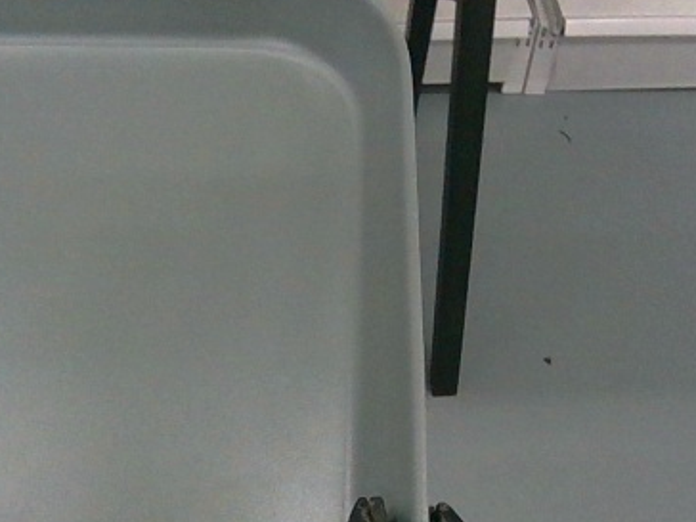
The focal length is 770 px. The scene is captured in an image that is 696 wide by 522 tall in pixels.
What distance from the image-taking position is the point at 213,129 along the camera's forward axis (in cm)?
14.6

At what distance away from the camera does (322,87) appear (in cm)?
15.9

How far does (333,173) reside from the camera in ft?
0.474

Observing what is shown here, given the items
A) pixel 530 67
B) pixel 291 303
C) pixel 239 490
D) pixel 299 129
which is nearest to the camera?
pixel 239 490

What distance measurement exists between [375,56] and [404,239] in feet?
0.148

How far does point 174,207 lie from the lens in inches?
5.31

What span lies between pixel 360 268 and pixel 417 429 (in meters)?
0.045

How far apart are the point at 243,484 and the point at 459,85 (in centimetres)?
81.4

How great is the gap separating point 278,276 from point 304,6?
0.197 ft

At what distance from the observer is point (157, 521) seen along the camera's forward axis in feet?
0.334

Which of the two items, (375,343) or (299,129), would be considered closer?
(375,343)

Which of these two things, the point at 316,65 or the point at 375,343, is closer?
the point at 375,343

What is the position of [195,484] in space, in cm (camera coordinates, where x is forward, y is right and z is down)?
(10.5, -2.2, 3.2)

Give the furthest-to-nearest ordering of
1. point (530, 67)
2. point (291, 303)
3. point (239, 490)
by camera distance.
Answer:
1. point (530, 67)
2. point (291, 303)
3. point (239, 490)

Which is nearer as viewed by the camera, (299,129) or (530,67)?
(299,129)

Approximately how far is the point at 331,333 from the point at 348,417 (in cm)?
1.6

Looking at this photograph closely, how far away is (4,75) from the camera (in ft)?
0.513

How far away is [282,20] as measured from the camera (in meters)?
0.160

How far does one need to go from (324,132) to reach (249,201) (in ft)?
0.076

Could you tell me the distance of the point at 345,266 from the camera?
135 mm

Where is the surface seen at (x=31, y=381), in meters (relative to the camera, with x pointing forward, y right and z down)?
(0.115, -0.049, 0.018)

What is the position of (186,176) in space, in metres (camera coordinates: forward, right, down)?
(0.139, -0.029, -0.015)

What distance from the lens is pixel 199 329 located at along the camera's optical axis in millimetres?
122
